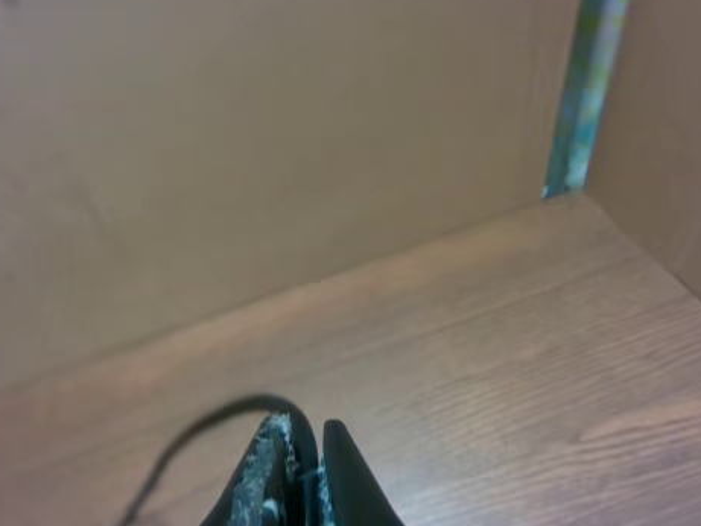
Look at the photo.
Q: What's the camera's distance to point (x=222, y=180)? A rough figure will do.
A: 65 cm.
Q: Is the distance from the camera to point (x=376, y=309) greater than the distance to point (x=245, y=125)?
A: Yep.
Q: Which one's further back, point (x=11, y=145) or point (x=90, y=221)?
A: Point (x=90, y=221).
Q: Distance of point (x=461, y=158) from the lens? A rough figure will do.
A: 76 cm.
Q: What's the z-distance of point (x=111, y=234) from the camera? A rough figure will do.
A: 66 cm.
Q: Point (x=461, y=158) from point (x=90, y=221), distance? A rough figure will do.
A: 54 cm.
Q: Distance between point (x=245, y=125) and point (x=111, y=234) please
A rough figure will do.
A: 24 cm.
